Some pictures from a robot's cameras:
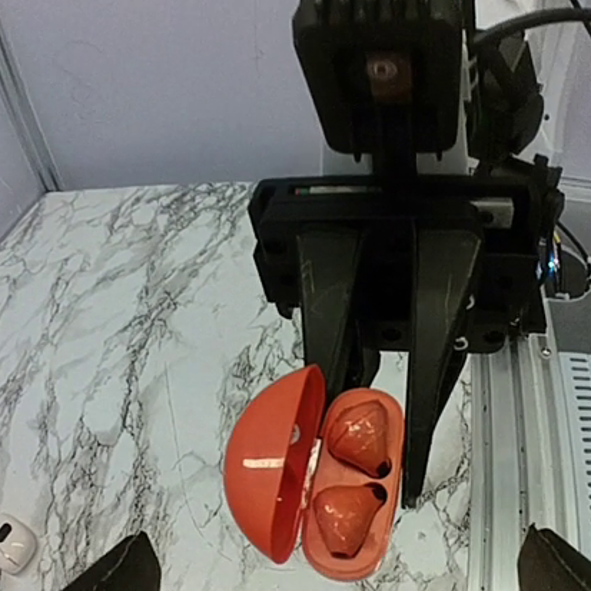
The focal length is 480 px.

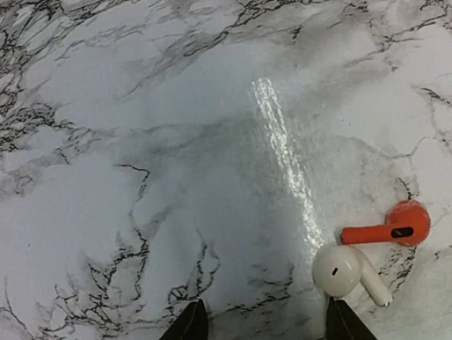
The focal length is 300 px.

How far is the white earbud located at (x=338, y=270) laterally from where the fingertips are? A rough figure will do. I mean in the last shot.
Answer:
right by 1 inch
